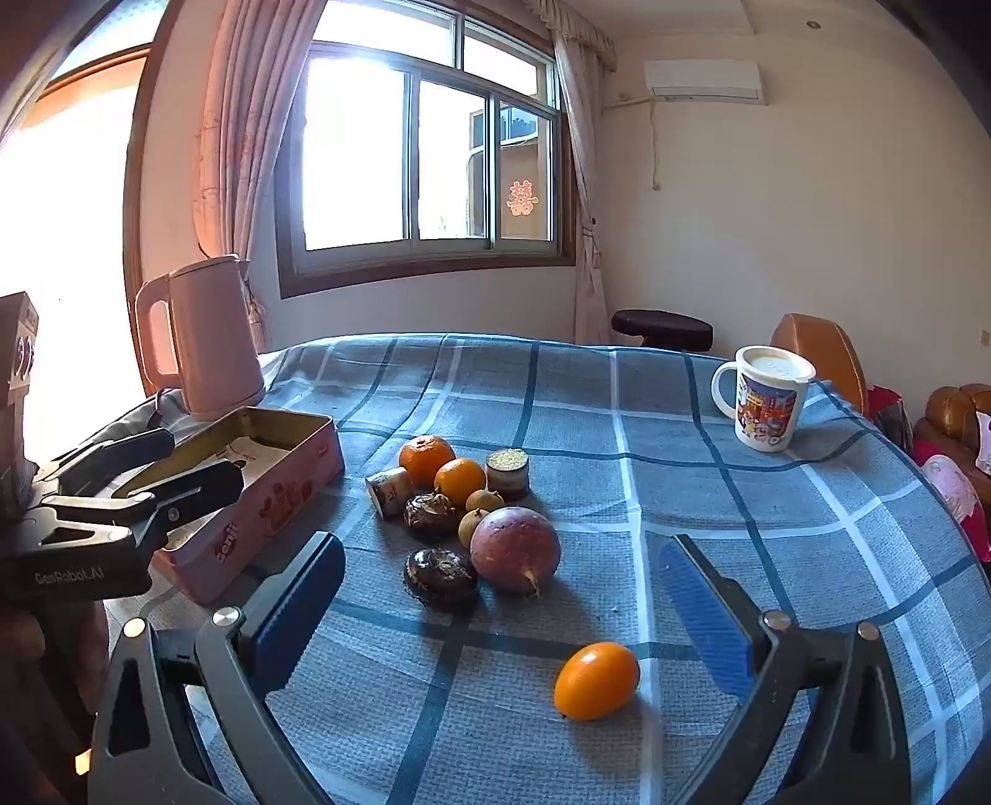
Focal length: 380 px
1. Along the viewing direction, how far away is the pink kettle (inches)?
17.1
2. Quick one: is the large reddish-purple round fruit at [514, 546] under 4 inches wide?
Yes.
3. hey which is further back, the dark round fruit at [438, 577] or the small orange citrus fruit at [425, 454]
small orange citrus fruit
